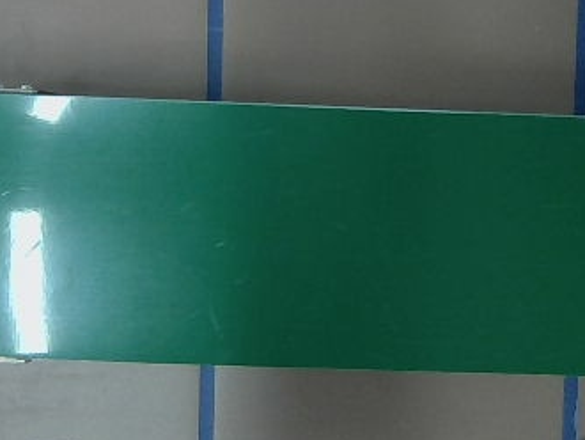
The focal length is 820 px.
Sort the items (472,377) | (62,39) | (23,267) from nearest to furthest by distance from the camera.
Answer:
1. (23,267)
2. (62,39)
3. (472,377)

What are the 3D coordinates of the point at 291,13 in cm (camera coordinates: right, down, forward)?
(-0.1, -13.4, 52.3)

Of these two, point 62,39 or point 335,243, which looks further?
point 62,39

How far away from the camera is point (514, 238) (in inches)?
18.63

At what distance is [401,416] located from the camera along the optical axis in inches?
21.73

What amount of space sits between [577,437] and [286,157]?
28.0 cm

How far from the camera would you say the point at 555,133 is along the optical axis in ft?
1.54

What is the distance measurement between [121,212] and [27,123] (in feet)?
0.24

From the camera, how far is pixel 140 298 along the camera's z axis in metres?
0.47

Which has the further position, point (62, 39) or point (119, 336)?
point (62, 39)

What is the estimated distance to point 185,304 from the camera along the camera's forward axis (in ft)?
1.53

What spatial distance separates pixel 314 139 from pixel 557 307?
0.553 feet

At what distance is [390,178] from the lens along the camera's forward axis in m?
0.47

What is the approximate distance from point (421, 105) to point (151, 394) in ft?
0.84

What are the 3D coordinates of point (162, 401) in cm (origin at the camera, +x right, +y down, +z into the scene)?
(-8.5, 11.8, 54.2)

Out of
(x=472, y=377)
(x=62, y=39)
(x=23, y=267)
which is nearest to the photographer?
(x=23, y=267)

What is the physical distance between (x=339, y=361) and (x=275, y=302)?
0.05 m

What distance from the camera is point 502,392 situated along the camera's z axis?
554 millimetres

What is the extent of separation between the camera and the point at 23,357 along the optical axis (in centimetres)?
46.4

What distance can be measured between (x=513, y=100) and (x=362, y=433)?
0.24m

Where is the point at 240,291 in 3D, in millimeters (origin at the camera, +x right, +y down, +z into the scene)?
(-30, 40, 468)

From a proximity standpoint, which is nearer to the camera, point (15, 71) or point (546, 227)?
point (546, 227)

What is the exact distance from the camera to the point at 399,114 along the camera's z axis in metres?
0.46
